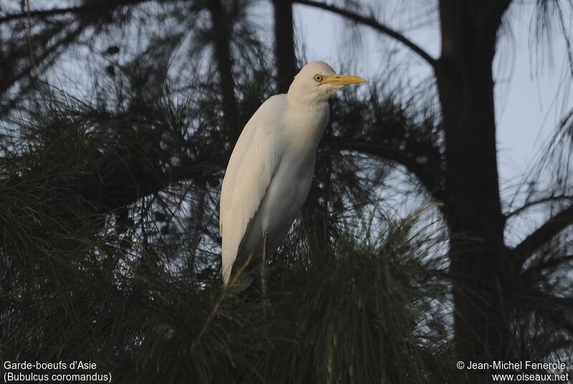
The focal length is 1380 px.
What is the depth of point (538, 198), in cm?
191.1
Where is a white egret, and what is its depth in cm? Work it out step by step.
Position in the image: (275, 169)
Edge pixels: (225, 283), (320, 61)
Size in the image = sqrt((320 - 225)^2 + (283 - 61)^2) = 241 px
Physical size: about 32.0 cm
Depth = focal length * physical size / size in the image = 1380 * 32.0 / 241 = 183.2 cm
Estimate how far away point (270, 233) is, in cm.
187.8
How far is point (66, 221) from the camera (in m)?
1.660
